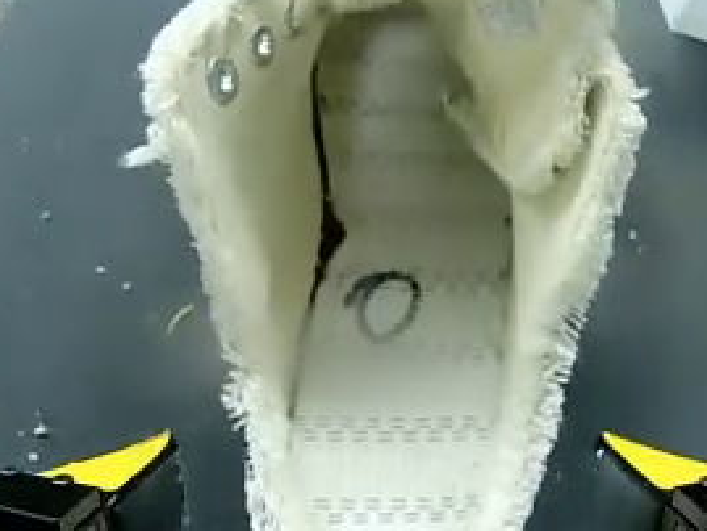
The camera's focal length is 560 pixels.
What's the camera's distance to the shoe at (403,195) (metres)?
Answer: 0.189 m
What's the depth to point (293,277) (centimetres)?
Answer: 15.4 cm
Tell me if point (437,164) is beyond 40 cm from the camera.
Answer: No
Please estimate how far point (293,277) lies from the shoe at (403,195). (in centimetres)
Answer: 5.6 cm
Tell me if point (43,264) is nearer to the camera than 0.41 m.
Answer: Yes
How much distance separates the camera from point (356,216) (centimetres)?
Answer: 18.5 cm
